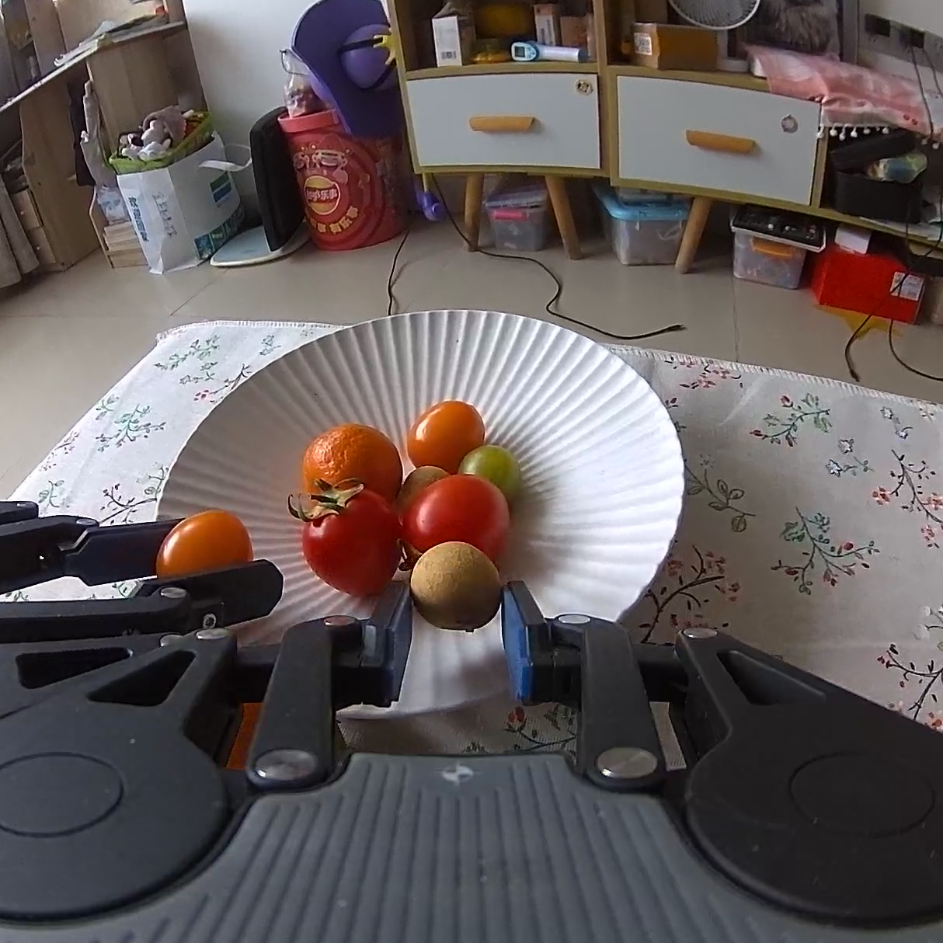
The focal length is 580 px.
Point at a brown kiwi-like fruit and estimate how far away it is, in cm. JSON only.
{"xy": [455, 583], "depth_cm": 13.2}
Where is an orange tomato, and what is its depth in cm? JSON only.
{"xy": [203, 542], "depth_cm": 16.4}
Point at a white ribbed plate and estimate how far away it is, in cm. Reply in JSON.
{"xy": [599, 415], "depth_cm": 23.6}
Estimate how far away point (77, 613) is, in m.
0.104
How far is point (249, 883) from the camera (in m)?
0.038
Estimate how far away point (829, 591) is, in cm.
19.4
